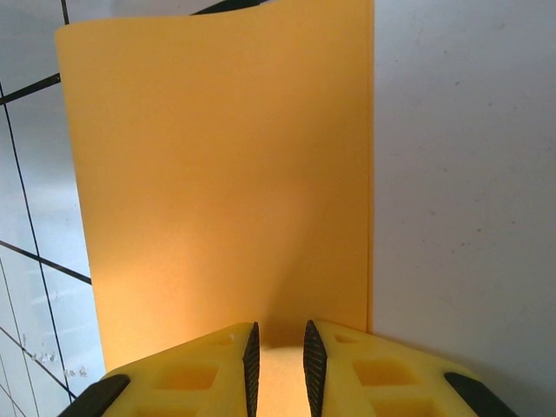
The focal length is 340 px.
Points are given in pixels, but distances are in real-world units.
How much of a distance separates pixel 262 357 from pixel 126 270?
0.07 meters

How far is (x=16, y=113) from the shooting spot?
0.639ft

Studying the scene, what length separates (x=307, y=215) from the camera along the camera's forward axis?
0.275ft

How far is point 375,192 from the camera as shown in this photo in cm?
7.4

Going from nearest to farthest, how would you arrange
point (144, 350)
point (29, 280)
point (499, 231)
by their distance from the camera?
1. point (499, 231)
2. point (144, 350)
3. point (29, 280)

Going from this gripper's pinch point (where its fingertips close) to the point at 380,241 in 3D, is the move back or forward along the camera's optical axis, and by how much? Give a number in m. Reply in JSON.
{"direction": "back", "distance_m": 0.018}

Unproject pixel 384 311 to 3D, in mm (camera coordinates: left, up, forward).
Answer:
(-24, -23, 78)

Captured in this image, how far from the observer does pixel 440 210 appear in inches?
2.60

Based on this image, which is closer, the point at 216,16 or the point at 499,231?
the point at 499,231

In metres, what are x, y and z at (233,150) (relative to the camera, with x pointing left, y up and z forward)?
(0.012, 0.016, 0.092)

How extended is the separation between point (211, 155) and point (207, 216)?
1.9 cm

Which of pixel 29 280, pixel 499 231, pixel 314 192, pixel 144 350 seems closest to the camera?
pixel 499 231

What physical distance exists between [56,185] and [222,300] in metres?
0.13

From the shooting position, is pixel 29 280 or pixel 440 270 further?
pixel 29 280

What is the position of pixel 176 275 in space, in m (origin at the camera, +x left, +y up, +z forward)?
(0.035, -0.022, 0.118)

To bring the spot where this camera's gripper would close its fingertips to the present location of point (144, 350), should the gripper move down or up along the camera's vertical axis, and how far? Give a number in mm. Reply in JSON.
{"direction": "down", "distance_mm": 23}

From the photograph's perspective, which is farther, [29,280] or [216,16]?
[29,280]

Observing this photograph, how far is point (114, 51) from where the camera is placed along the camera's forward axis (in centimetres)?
10.7

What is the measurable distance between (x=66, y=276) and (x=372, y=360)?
19.3 centimetres

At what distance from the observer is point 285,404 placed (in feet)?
0.34

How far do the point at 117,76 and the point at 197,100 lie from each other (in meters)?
0.04

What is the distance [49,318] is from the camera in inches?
9.30

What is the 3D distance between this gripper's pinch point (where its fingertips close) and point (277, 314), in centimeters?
0.7

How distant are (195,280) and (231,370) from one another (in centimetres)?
5.1

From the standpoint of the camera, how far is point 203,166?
3.91 inches

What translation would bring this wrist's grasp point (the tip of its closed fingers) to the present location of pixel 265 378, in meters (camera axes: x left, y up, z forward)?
(0.006, -0.017, 0.013)

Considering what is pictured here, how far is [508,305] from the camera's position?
6.2cm
